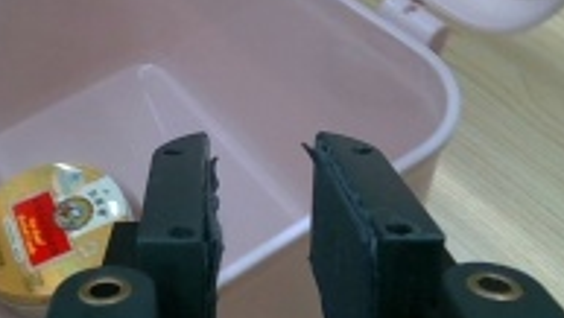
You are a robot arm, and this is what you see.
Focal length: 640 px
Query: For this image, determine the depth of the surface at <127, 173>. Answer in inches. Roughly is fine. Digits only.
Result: 12
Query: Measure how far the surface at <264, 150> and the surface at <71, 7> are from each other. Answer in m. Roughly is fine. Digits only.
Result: 0.12
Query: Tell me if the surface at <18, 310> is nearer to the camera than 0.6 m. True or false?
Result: true
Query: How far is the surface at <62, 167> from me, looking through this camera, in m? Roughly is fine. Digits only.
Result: 0.28
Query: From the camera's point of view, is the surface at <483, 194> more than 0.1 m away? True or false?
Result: true
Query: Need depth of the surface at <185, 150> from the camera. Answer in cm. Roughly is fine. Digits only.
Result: 10
